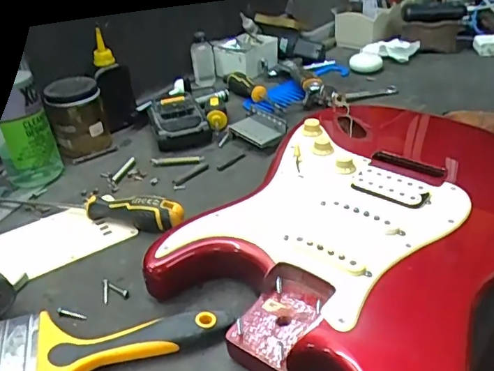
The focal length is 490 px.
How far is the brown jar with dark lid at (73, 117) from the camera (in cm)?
66.6
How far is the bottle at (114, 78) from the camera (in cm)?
70.0
